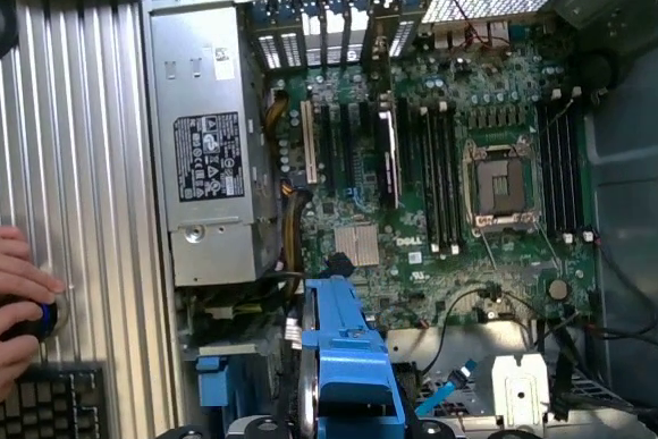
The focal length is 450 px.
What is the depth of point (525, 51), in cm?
46.7
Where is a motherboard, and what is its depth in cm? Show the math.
Pixel: (439, 158)
Edges: (420, 35), (447, 303)
Span in the image = √((447 - 420)² + (303 - 35)²) = 269 px
True span ≈ 28.4 cm
Distance = focal length × true span / span in the image = 450 × 28.4 / 269 = 47.5 cm
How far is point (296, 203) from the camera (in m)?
0.404
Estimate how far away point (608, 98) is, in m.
0.426
